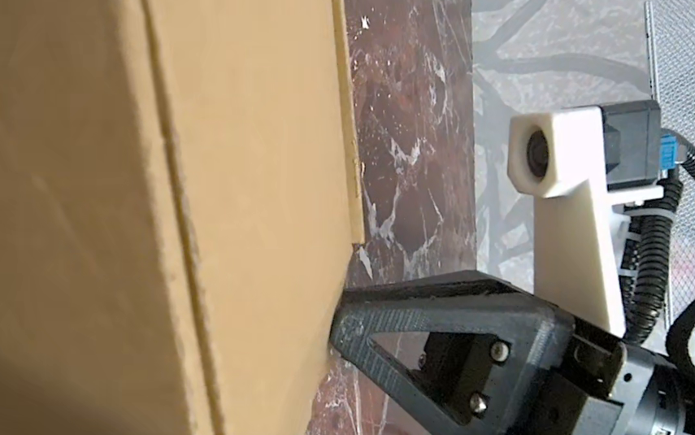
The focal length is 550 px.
Which is at less depth: the spot at pixel column 485, row 261 or the spot at pixel column 549, row 280?
=> The spot at pixel column 549, row 280.
Depth reading at the spot at pixel column 477, row 329? Roughly is fine.
=> 208 mm.
Estimate the camera's range to the spot at pixel column 666, row 410. Roughly is fine.
=> 226 mm.
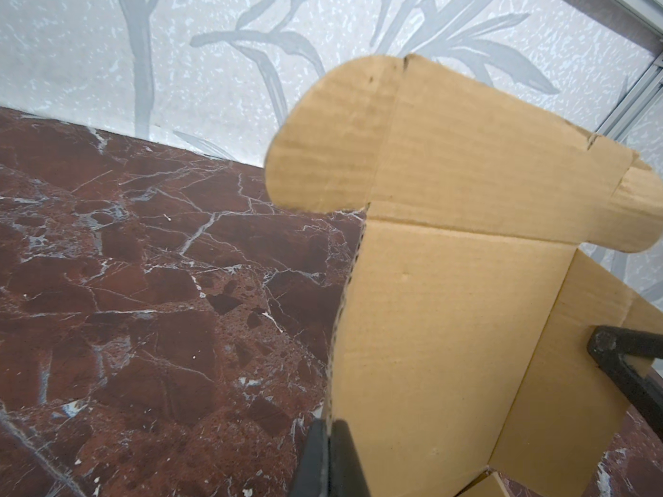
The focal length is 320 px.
Which is at less depth: the spot at pixel column 250, row 242 or the spot at pixel column 85, row 257?
=> The spot at pixel column 85, row 257.
Depth reading at the spot at pixel column 67, row 226? Roughly is fine.
=> 306 mm.
Estimate the camera's range to the spot at pixel column 54, row 225. Roughly is fine.
=> 301 mm.
